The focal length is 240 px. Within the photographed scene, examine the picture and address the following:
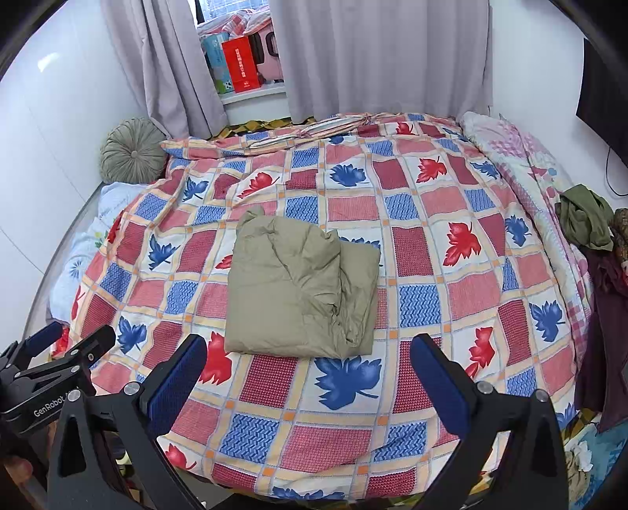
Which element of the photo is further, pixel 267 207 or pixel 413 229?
pixel 267 207

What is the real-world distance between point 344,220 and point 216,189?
1.524 feet

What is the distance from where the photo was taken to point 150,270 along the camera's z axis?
2.117 ft

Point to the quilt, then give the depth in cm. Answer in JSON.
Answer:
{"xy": [432, 251], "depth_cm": 56.3}

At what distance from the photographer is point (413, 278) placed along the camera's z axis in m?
0.53

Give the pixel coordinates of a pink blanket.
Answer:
[522, 157]

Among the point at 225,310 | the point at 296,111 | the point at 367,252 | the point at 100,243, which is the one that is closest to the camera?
the point at 367,252

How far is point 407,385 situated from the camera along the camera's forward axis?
0.40 meters

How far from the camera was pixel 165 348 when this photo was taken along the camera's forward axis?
510mm

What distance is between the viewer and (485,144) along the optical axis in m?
0.72

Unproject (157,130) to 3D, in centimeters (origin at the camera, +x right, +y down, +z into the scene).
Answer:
(-71.6, -66.0, 85.5)

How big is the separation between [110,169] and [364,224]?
1.07m

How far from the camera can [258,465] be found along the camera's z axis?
0.33 meters

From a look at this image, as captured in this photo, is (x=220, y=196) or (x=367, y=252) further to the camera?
(x=220, y=196)

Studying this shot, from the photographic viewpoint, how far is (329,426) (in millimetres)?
375

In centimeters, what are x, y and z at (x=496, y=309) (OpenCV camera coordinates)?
(42.8, 9.4, 41.6)

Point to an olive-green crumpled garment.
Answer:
(585, 220)

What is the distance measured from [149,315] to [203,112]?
102.0 cm

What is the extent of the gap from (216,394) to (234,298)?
0.21m

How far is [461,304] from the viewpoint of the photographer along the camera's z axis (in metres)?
0.46
